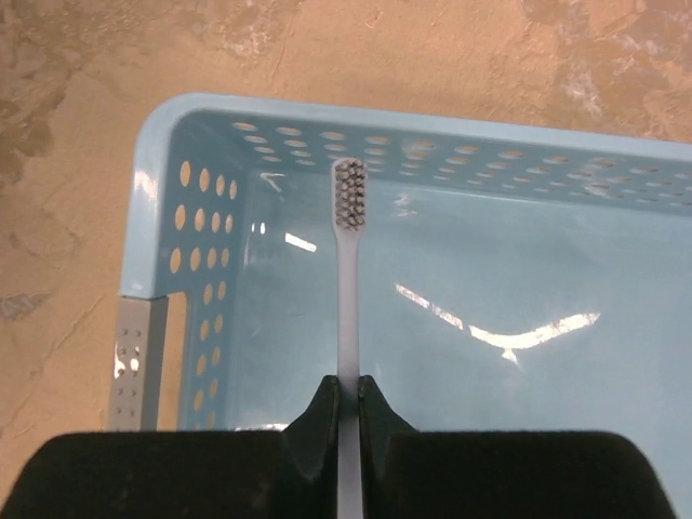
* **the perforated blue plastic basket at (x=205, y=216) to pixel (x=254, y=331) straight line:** 72mm.
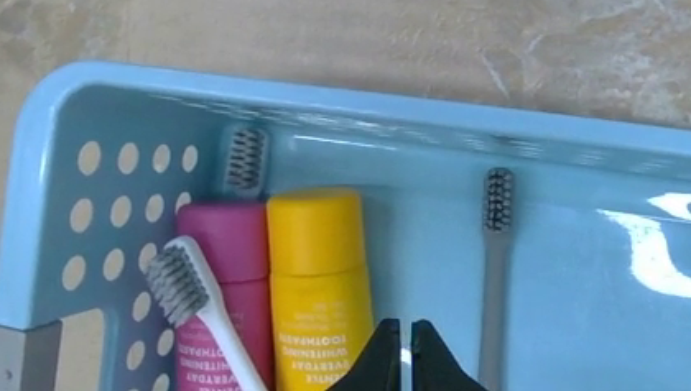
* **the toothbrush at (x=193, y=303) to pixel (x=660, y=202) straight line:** 142mm.
